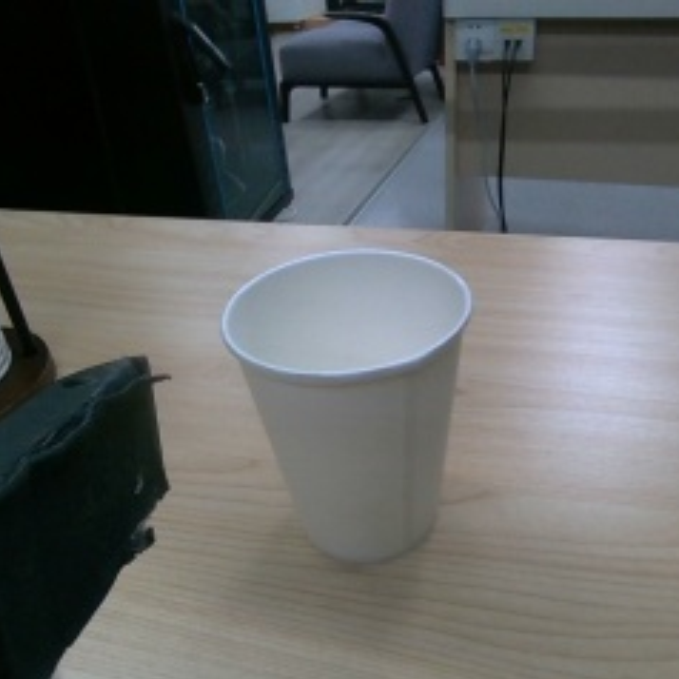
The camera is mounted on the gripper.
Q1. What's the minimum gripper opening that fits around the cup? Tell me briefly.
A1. From the image, the width of the cup is estimated at 0.06 m.

